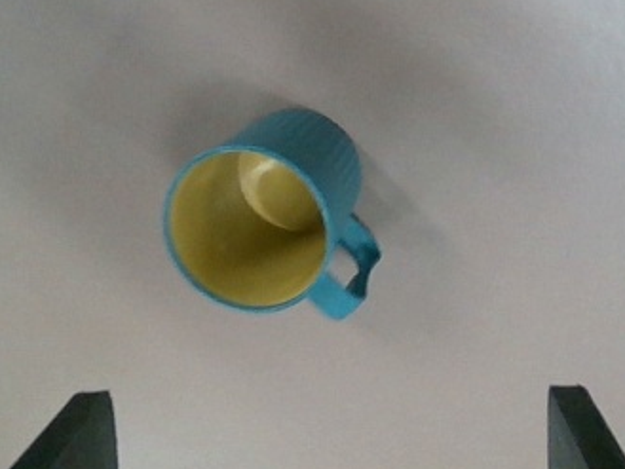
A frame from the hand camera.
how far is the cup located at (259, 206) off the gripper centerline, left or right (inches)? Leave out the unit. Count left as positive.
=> +2.3
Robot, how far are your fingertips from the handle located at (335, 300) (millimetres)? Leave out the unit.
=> 189
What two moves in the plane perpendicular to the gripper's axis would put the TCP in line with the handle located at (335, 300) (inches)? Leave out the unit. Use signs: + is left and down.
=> +0.4, +1.6
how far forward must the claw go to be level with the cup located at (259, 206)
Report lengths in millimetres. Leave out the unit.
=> 264
